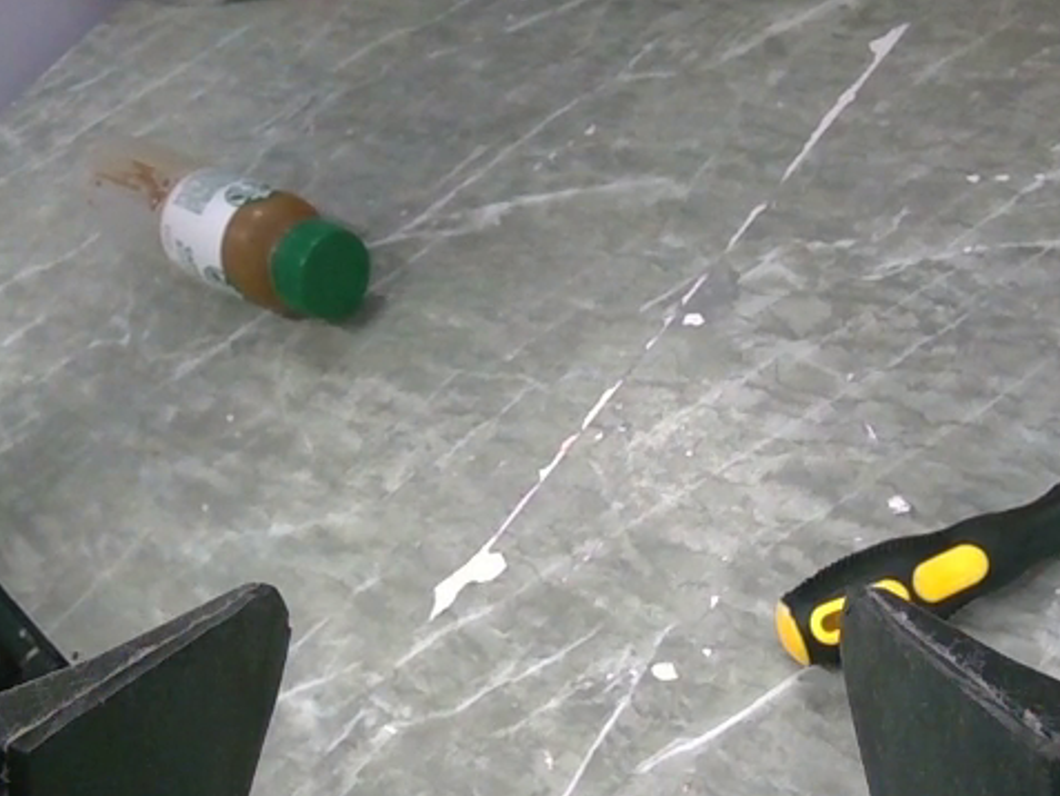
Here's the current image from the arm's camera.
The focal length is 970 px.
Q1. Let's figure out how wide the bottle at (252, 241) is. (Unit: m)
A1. 0.048

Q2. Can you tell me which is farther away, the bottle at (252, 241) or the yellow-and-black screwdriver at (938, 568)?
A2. bottle

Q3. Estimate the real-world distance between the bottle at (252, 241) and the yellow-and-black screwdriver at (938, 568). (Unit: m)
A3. 0.303

